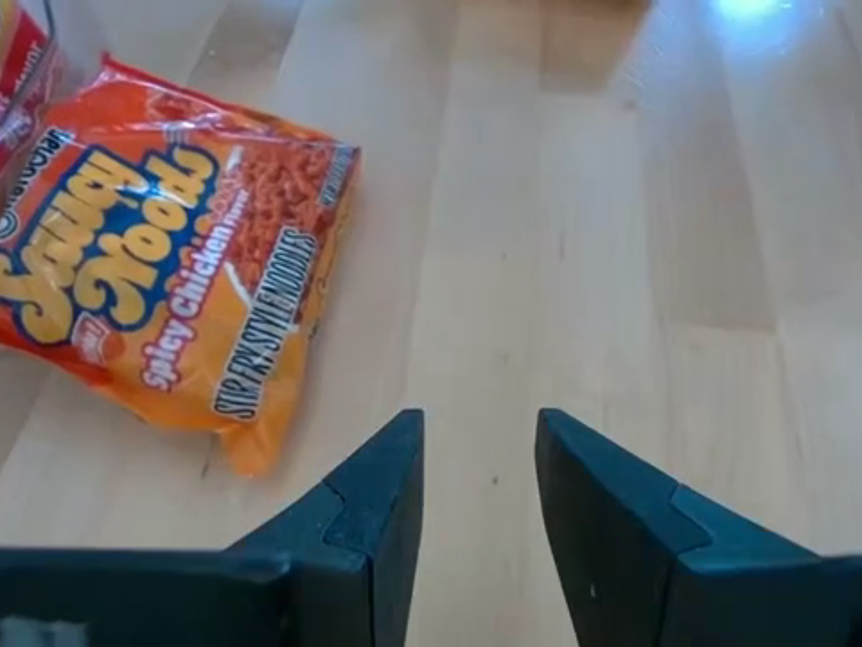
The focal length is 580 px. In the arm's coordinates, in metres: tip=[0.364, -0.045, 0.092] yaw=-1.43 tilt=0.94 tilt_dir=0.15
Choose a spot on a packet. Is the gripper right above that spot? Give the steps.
Packet: at (149, 270)
Where the gripper would land: (457, 554)
Offset right in the image: about -0.100 m
Offset up in the image: about 0.075 m
Image right, in the arm's axes = (cos(yaw), sin(yaw)) = (cos(-1.43), sin(-1.43)) = (0.140, -0.990)
Image up, in the arm's axes = (-sin(yaw), cos(yaw)) = (0.990, 0.140)
Move = offset right * image right + offset up * image up = -0.100 * (0.140, -0.990) + 0.075 * (0.990, 0.140) = (0.060, 0.110) m
Target = tip + move = (0.364, -0.045) + (0.060, 0.110) = (0.424, 0.065) m
Distance to move = sqrt(0.060^2 + 0.110^2) = 0.125 m
Lined up (within 0.02 m)? 0.125 >= 0.02, so no
